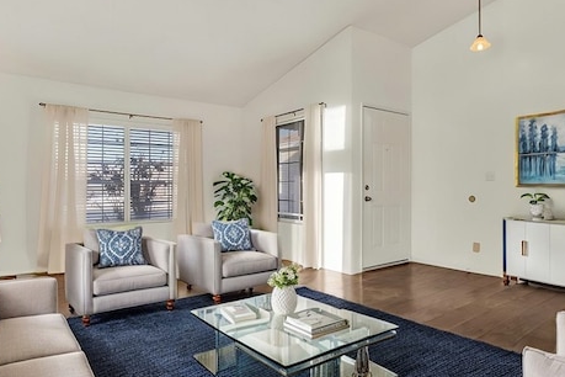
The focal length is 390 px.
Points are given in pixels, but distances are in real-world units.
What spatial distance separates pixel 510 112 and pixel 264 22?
3.15 meters

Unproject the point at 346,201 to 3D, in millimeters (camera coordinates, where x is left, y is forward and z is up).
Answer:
(-829, 4942, -165)

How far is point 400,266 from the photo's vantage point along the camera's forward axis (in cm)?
534

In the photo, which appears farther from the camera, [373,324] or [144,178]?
[144,178]

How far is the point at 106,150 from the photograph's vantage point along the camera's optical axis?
18.4 feet

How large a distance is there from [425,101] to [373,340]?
423cm

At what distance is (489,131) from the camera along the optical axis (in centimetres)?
479

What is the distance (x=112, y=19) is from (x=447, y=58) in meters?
4.13

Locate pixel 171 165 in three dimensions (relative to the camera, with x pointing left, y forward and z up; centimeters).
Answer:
(169, 612, 35)

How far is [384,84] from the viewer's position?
207 inches

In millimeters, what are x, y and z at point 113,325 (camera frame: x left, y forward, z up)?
(1358, 3251, -1113)

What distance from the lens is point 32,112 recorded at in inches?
201

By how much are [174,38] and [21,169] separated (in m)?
2.54

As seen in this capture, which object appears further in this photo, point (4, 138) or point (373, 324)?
point (4, 138)

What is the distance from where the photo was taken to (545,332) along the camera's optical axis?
2919 millimetres

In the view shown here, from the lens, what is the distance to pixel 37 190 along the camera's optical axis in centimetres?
513

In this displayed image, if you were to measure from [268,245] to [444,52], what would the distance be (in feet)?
11.8

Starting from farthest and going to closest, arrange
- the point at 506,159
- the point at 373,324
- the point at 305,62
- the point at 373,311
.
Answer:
the point at 305,62
the point at 506,159
the point at 373,311
the point at 373,324

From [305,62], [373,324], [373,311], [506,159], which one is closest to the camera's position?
[373,324]

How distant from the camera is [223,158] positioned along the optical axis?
6614 millimetres

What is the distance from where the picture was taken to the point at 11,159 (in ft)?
16.4

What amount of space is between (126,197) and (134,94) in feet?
4.92

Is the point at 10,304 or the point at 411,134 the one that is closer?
the point at 10,304
